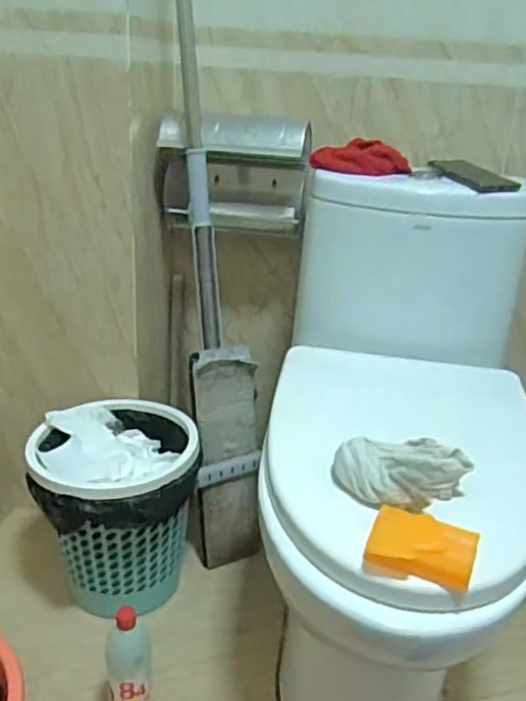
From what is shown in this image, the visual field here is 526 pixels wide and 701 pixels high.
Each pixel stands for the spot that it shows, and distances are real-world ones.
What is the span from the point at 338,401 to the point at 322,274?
0.249 meters

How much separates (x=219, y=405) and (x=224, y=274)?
282mm

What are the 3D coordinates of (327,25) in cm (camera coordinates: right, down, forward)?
(10.6, -52.9, 105.6)

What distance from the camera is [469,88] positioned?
3.327 ft

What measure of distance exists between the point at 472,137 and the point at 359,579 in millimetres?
756

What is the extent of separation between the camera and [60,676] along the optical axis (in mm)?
947

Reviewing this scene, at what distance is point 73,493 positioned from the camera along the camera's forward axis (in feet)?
3.015

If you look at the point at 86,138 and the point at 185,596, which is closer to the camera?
the point at 86,138

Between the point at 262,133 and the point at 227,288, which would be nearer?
the point at 262,133

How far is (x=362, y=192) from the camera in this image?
0.980 metres

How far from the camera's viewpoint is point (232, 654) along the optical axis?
39.40 inches

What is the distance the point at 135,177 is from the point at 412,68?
47.4 centimetres

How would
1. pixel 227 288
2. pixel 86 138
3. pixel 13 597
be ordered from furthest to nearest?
1. pixel 227 288
2. pixel 13 597
3. pixel 86 138

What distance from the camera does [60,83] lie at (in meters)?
0.963

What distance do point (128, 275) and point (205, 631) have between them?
1.963 ft

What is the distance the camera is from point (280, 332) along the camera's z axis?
1.278m

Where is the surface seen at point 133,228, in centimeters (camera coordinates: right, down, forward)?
(-20.9, -19.6, 103.7)

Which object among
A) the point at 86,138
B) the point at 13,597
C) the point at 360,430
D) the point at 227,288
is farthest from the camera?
the point at 227,288

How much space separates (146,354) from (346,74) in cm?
58.2

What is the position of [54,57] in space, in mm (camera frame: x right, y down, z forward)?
(-304, -427, 946)

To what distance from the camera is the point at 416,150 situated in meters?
1.097

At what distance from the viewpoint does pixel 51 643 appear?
100.3 cm
